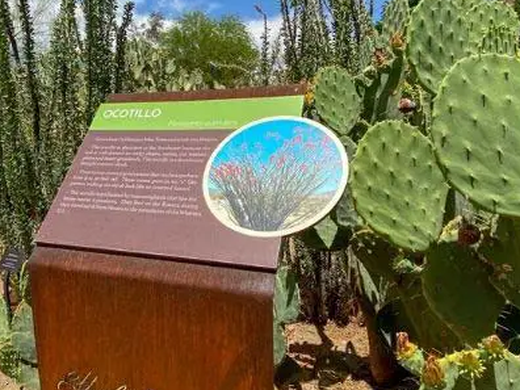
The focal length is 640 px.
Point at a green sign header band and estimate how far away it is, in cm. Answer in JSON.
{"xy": [193, 113], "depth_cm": 137.1}
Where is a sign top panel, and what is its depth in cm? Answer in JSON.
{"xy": [160, 179], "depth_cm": 128.6}
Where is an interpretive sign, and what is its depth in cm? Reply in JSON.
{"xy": [176, 315], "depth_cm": 115.7}
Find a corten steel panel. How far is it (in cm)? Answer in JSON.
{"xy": [180, 378], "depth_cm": 116.9}
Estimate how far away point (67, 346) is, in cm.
128.7
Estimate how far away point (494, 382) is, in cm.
86.6
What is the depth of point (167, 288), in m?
1.155
